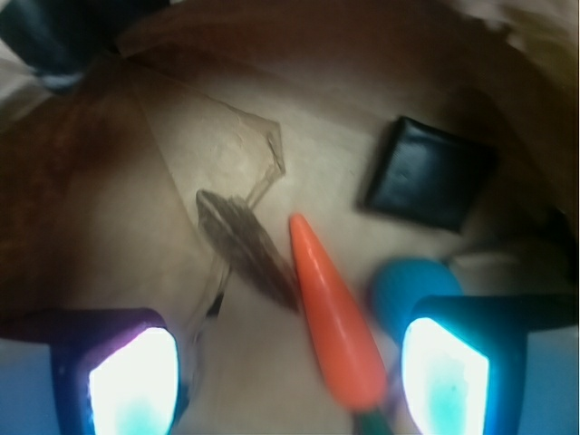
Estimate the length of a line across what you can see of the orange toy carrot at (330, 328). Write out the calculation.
True size ≈ 2.8 cm
Endpoints: (310, 335), (365, 317)
Apparent size = √((365 − 310)² + (335 − 317)²) = 58 px
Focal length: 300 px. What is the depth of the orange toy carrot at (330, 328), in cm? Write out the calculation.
Depth = focal length × true size ÷ apparent size = 300 × 2.8 ÷ 58 = 14.5 cm
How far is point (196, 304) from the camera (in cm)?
15.1
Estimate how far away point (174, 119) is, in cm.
15.0
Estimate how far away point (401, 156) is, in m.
0.13
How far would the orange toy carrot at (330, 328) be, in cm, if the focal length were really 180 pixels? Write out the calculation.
Depth = focal length × true size ÷ apparent size = 180 × 2.8 ÷ 58 = 8.7 cm
